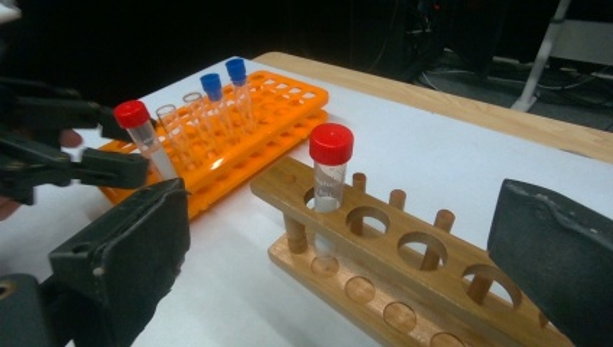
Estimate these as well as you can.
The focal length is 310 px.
If a ripple spread out evenly in all directions from the camera, which object would it pass first, the red-capped test tube seen at 133,117 or the red cap seen at 330,146?
the red cap
Going to the red cap seen at 330,146 after the red-capped test tube seen at 133,117, would the gripper head right or left?
right
To wedge a folded napkin into the gap between the red cap seen at 330,146 and the red-capped test tube seen at 133,117, which side of the red cap seen at 330,146 should it go against, from the camera's view: right or left?
left
